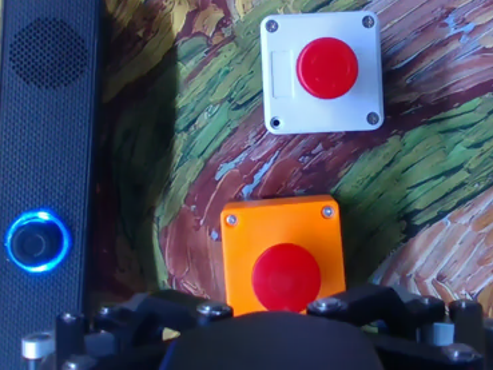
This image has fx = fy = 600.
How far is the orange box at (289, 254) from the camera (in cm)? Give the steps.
Real size ~ 7.1 cm
Opposite edges: (224, 259), (342, 250)
Size in pixels = sqrt((342 - 224)**2 + (259 - 250)**2) = 118 px
Distance = focal length * real size / size in pixels = 600 * 7.1 / 118 = 36.1 cm
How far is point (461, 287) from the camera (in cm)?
42.5
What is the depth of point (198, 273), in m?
0.42
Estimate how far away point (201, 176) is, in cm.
42.3
